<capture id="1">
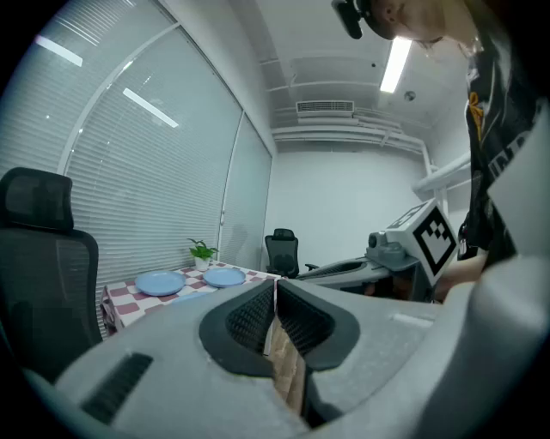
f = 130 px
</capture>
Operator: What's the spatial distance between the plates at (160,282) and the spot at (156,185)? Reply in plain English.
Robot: Somewhere around 52.6 cm.
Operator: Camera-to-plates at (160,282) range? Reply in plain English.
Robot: Looks like 48.6 cm.
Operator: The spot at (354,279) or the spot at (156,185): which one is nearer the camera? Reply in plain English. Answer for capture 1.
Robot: The closer one is the spot at (354,279).
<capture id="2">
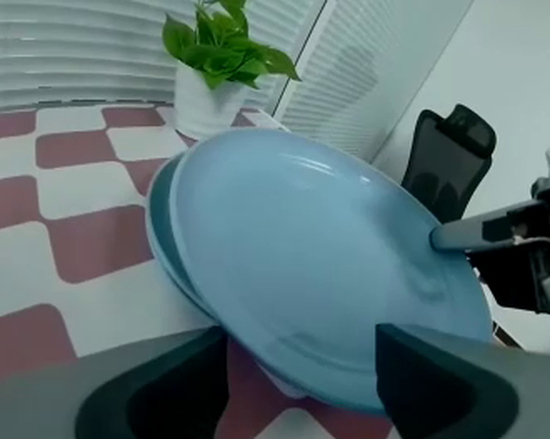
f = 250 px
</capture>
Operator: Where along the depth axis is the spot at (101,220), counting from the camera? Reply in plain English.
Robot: It's 19.3 cm away.
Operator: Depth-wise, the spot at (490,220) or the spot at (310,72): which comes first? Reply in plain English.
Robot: The spot at (490,220) is in front.
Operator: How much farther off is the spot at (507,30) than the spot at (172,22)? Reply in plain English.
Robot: 58.8 cm more distance.
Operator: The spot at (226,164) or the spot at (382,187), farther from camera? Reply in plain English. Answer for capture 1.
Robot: The spot at (382,187) is farther.
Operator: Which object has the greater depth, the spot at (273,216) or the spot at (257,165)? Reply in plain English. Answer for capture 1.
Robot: The spot at (273,216) is farther.
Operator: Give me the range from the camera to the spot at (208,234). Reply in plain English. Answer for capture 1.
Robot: 103.7 cm from the camera.
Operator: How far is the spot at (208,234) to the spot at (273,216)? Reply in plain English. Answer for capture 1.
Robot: I'd say 135.7 cm.
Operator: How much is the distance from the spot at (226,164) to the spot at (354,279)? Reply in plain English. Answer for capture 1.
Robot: Best guess: 132.2 cm.
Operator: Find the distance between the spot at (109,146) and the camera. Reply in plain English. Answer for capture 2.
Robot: I'd say 26.5 cm.
